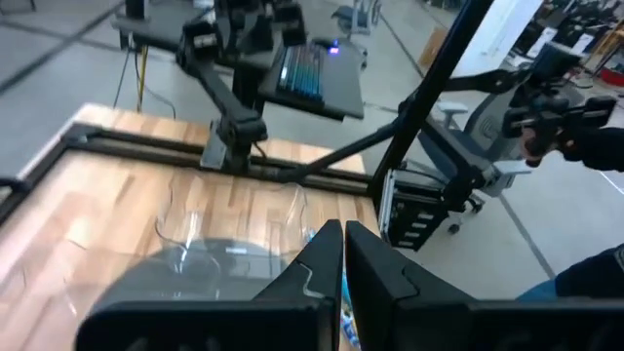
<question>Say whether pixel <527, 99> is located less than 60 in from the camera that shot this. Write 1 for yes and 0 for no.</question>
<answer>1</answer>
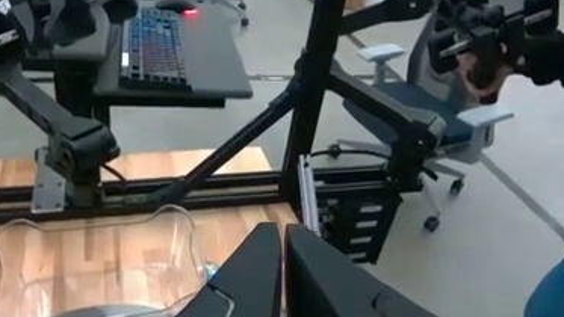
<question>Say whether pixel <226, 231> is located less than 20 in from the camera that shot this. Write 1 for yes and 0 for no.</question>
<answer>0</answer>
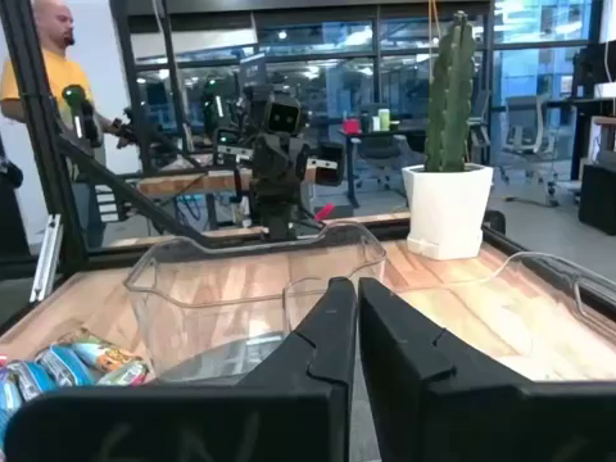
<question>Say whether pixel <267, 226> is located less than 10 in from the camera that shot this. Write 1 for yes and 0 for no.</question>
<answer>0</answer>
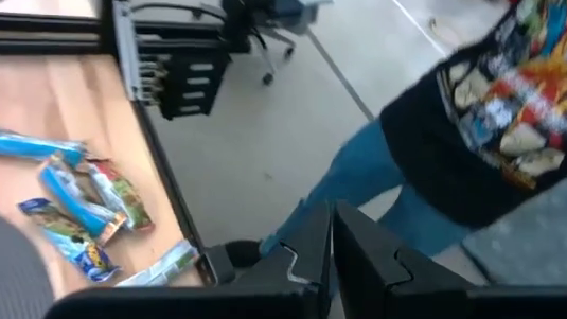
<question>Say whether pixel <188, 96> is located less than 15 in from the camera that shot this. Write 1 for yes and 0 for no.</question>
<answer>0</answer>
